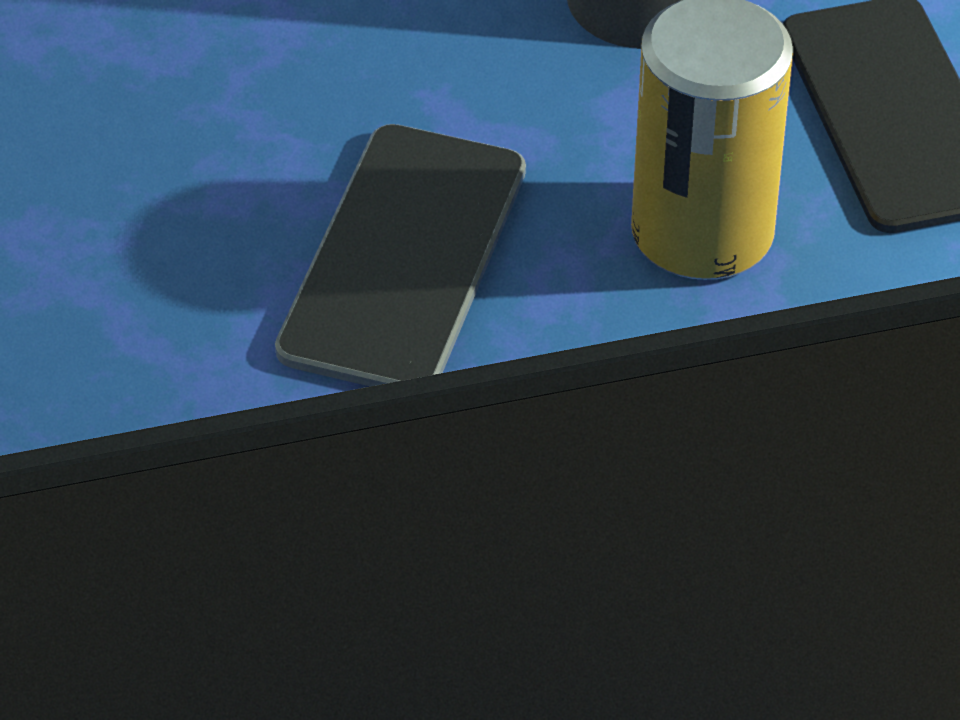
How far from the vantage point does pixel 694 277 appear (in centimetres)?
159.4

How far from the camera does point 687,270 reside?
159.1 centimetres

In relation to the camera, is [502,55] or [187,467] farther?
[502,55]

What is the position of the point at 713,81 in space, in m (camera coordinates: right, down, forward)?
(0.101, -0.120, 1.511)

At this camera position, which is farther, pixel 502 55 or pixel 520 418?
pixel 502 55

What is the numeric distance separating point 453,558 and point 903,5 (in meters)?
0.74

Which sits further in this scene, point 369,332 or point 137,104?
point 137,104

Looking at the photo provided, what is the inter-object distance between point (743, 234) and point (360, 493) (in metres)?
0.60

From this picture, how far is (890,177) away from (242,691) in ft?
2.15

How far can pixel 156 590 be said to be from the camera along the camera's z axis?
101.8 cm

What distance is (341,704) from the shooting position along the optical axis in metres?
1.08

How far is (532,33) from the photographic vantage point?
1709 millimetres

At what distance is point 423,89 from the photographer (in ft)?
5.52

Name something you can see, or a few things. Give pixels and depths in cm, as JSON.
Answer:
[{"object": "phone", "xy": [401, 258], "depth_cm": 159.6}]

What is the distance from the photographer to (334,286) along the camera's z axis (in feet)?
5.20

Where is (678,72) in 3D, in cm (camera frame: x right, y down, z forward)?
(8.6, -12.4, 151.4)

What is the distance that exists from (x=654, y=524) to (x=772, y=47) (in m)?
0.51

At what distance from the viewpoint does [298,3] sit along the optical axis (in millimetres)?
1722
